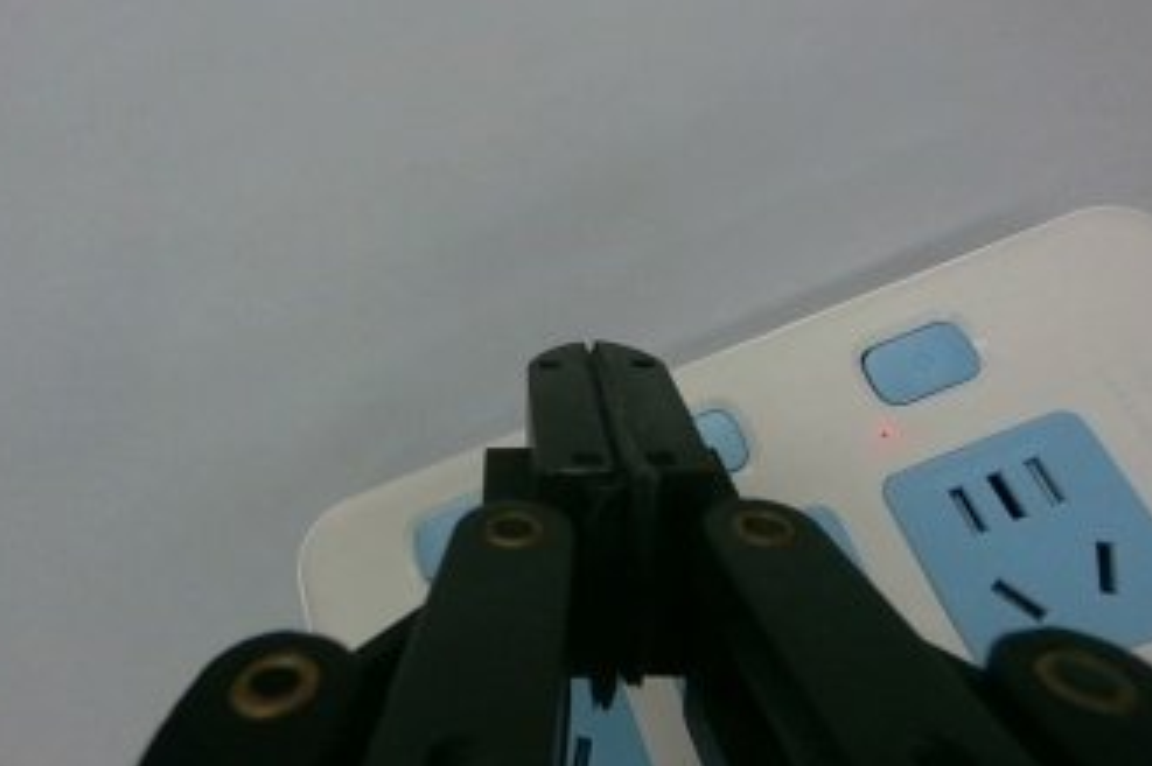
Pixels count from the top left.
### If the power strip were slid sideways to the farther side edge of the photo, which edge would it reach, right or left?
Left.

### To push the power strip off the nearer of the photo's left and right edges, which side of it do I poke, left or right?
Left.

